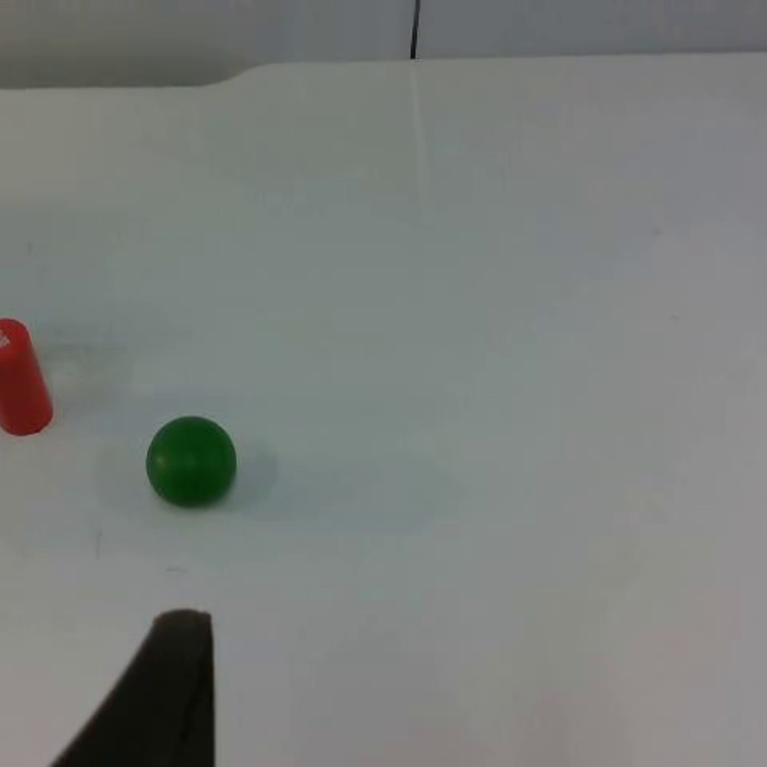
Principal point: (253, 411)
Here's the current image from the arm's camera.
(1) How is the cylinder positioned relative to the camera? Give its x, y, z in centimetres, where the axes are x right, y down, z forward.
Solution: (-11.8, -1.7, 47.6)
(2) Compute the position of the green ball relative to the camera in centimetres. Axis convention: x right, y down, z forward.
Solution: (-2.9, 2.3, 45.6)
